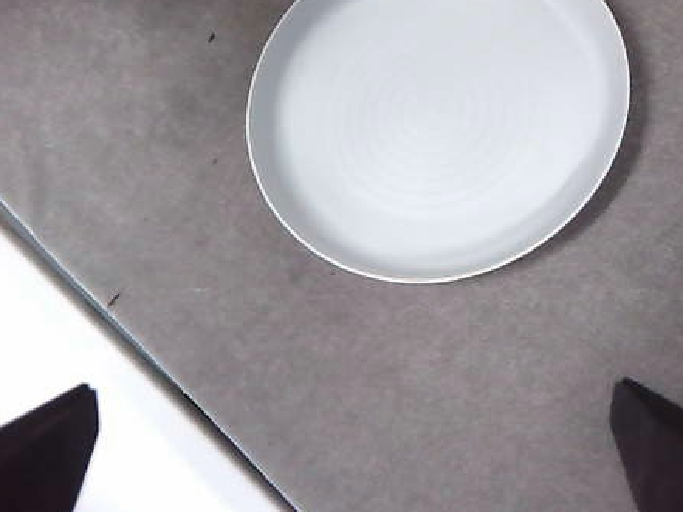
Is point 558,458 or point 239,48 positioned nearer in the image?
point 558,458

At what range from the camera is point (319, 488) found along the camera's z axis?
32.5cm

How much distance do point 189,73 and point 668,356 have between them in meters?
0.290

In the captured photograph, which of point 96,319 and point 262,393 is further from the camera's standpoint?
point 96,319

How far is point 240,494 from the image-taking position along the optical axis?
336mm

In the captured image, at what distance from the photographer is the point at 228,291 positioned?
0.362 meters

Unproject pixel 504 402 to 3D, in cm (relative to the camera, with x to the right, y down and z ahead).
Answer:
(7.2, 6.5, 31.0)

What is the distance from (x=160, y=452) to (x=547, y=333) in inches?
7.74

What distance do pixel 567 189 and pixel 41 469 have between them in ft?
0.866

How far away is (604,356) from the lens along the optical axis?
0.993 feet

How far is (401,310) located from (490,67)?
0.129 m

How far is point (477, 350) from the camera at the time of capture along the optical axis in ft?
1.045

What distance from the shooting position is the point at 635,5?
1.099ft

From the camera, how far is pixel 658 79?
324 millimetres

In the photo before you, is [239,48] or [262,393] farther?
[239,48]

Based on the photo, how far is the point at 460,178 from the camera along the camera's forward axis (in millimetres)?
336

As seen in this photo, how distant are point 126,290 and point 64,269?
0.141 ft

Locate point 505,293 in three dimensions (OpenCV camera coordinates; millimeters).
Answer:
(76, 17, 321)

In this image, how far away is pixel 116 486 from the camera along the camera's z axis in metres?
0.354

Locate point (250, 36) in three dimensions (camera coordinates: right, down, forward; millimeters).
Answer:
(-52, -125, 395)

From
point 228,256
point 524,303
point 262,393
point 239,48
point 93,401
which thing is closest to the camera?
point 93,401

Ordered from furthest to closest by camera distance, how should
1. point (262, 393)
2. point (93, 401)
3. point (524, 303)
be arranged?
point (262, 393) > point (524, 303) > point (93, 401)

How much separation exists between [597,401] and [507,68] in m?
0.163
